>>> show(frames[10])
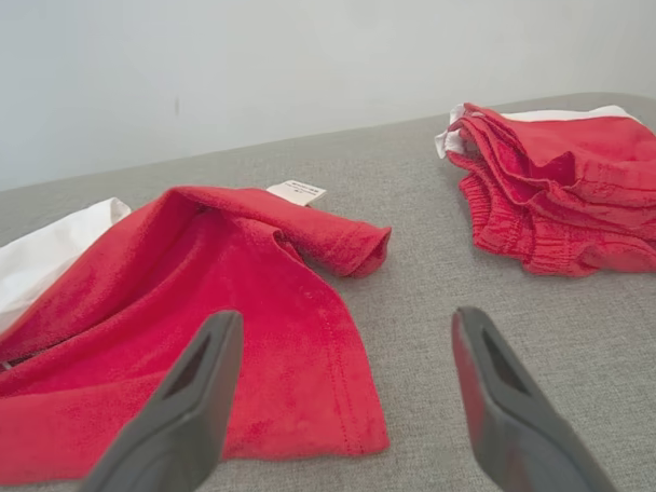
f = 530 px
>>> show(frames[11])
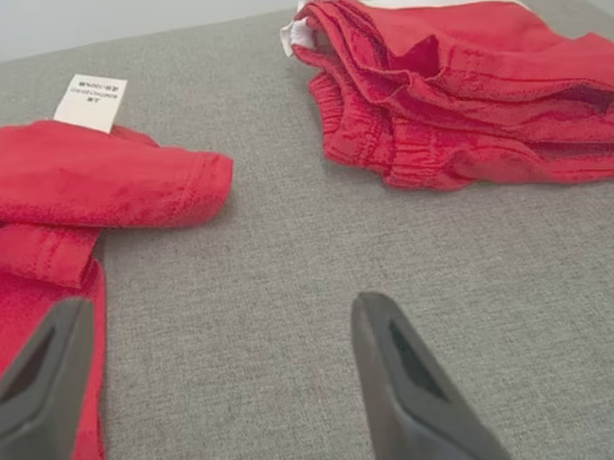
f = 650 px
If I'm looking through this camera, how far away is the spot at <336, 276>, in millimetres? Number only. 260
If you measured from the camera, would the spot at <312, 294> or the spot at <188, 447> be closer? spot at <188, 447>
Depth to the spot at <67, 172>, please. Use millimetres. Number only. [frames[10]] 668
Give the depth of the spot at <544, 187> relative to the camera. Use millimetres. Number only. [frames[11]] 300
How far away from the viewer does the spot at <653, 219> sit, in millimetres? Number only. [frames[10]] 251
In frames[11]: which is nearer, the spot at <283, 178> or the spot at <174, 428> spot at <174, 428>
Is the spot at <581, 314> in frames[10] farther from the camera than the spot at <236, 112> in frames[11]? Nope
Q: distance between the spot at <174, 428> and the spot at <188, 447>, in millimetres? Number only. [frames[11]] 9
